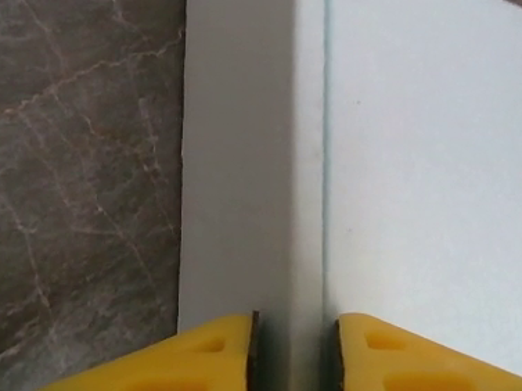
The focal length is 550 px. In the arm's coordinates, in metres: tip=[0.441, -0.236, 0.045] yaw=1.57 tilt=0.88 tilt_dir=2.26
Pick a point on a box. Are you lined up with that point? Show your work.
Box: at (459, 182)
Where the gripper would land, going straight down: (292, 341)
Gap right in the image ≈ 0.044 m
Gap up in the image ≈ 0.027 m
Image right, in the arm's axes = (cos(yaw), sin(yaw)) = (cos(1.57), sin(1.57)) = (0.001, 1.000)
Image up, in the arm's axes = (-sin(yaw), cos(yaw)) = (-1.000, 0.001)
Move = gap right * image right + gap up * image up = 0.044 * (0.001, 1.000) + 0.027 * (-1.000, 0.001) = (-0.027, 0.044) m
Goal = tip + move = (0.441, -0.236) + (-0.027, 0.044) = (0.414, -0.192) m
Length of the move = sqrt((-0.027)^2 + 0.044^2) = 0.052 m
Lined up (within 0.02 m)? 0.052 >= 0.02, so no
